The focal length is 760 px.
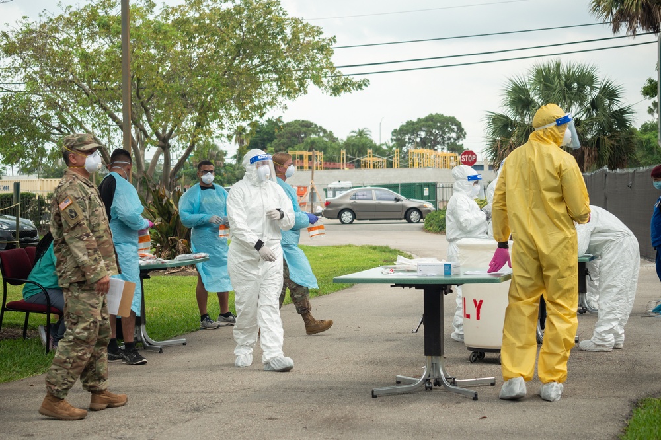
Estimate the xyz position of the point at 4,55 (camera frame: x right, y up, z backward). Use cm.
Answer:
(-1101, 557, -2561)

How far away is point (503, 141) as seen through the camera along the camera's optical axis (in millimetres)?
23484

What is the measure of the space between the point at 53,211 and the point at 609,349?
17.0 feet

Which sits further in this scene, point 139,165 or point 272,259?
point 139,165

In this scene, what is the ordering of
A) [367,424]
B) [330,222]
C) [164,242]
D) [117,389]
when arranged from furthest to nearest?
[330,222] > [164,242] > [117,389] > [367,424]

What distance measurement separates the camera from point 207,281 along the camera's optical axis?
360 inches

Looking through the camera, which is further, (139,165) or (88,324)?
(139,165)

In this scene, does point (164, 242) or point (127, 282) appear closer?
point (127, 282)

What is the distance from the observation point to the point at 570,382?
607 centimetres

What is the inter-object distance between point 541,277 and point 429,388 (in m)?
1.22

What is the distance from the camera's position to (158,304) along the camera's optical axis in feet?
37.7

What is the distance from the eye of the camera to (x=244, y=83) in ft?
83.4

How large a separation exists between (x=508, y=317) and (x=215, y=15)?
2120 centimetres

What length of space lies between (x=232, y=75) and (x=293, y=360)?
19.4 m

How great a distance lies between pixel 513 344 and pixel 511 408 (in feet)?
1.56

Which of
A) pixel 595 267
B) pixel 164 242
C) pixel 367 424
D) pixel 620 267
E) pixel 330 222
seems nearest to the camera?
pixel 367 424

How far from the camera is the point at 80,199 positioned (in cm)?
545

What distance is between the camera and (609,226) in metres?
7.51

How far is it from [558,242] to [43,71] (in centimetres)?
2341

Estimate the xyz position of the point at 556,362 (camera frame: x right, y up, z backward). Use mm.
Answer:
(1638, -1031, -5488)

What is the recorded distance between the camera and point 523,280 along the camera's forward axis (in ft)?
18.4

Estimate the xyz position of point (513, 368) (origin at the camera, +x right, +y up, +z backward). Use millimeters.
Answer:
(1331, -1085, -5523)

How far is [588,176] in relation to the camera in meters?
21.6
